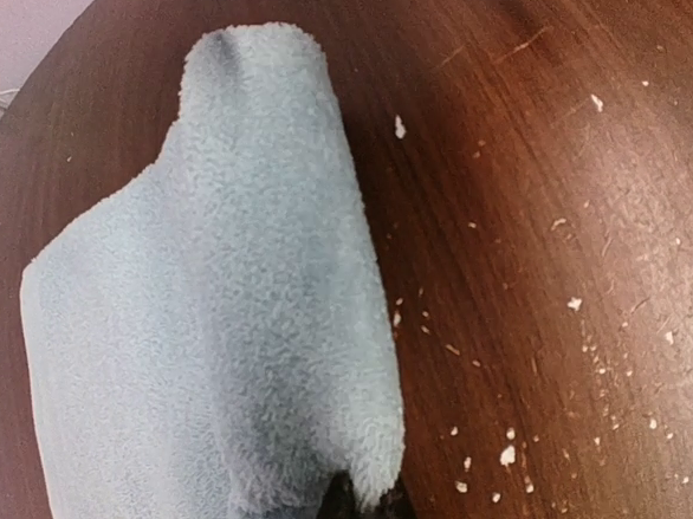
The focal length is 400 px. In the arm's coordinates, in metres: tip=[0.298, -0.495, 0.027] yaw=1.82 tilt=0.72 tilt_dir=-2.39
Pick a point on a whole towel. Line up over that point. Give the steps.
Whole towel: at (280, 375)
Going straight down, the gripper lands at: (387, 479)
Error right in the image ~ -0.012 m
Error up in the image ~ 0.031 m
Image right, in the arm's axes = (cos(yaw), sin(yaw)) = (cos(1.82), sin(1.82)) = (-0.247, 0.969)
Image up, in the arm's axes = (-sin(yaw), cos(yaw)) = (-0.969, -0.247)
Move = error right * image right + error up * image up = -0.012 * (-0.247, 0.969) + 0.031 * (-0.969, -0.247) = (-0.027, -0.019) m
Target = tip + move = (0.298, -0.495) + (-0.027, -0.019) = (0.271, -0.514) m
Length of the move = sqrt((-0.027)**2 + (-0.019)**2) = 0.033 m
Lined up already (within 0.02 m)? 0.033 >= 0.02, so no
